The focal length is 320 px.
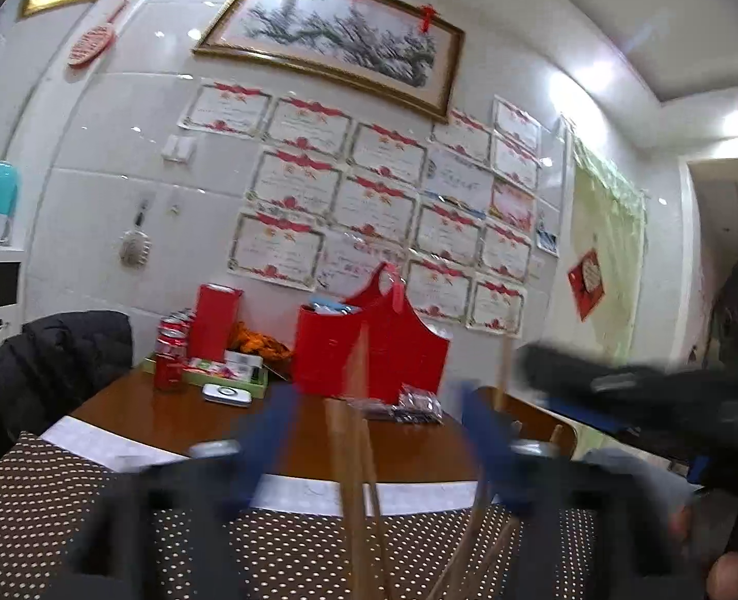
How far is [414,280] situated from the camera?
1044mm

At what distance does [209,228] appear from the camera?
84.6 centimetres

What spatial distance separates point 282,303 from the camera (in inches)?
36.48

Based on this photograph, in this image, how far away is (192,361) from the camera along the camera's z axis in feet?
2.27

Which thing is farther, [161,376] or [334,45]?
[334,45]

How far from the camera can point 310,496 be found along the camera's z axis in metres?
0.35

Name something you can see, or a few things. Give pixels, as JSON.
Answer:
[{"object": "chopsticks", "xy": [358, 482]}, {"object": "jacket-draped chair", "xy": [51, 363]}]

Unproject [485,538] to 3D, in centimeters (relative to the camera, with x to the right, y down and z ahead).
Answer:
(15.3, 31.4, 31.0)

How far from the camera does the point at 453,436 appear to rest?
2.249 ft

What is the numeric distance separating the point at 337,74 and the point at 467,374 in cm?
118.6

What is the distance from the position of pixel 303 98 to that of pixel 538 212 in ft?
3.40

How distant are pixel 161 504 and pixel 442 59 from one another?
1.44m

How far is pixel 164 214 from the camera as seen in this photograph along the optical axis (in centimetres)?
79.7

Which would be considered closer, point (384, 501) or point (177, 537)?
point (177, 537)

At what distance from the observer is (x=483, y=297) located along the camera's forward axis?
3.714 ft

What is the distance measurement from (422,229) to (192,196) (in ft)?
2.47

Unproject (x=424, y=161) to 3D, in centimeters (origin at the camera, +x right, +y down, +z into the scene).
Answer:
(19.2, -48.3, 102.3)

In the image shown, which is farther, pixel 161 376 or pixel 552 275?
pixel 552 275
